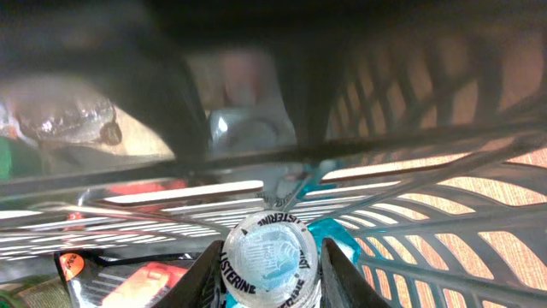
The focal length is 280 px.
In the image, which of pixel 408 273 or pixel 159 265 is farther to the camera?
pixel 159 265

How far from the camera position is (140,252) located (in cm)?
22.5

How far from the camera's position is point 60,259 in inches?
8.11

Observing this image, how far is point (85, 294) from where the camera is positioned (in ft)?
0.648

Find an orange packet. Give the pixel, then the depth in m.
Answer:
[131,281], 0.211 m

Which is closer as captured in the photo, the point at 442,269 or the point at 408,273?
the point at 442,269

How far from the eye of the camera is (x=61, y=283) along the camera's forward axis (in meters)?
0.210

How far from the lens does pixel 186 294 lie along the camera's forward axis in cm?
6.0

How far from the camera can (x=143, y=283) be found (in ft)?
0.691

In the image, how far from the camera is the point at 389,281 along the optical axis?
18.3 cm

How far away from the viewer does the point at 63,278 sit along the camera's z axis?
0.205 meters

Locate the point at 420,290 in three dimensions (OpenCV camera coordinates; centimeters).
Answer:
(8.1, 7.5, 15.2)

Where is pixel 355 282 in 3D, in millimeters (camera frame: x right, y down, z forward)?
(19, 30, 65)

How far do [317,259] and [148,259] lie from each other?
18.9 cm

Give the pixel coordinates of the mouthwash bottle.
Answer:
(267, 251)

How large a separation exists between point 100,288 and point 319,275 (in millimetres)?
195

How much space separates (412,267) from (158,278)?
0.597 feet

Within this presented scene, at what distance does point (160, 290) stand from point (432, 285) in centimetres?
18.6

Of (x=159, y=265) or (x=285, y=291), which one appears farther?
(x=159, y=265)
